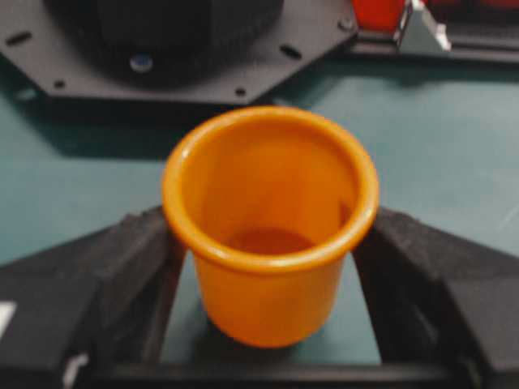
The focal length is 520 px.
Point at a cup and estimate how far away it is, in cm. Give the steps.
Location: (271, 188)
Endpoints: (235, 110), (325, 321)
Size in the image = √((325 − 235)² + (321 − 110)²) = 229 px
Real size ≈ 6.9 cm
Depth = focal length × real size ÷ size in the image = 520 × 6.9 ÷ 229 = 15.7 cm
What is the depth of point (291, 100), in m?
0.260
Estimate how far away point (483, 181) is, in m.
0.235
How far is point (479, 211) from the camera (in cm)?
22.5
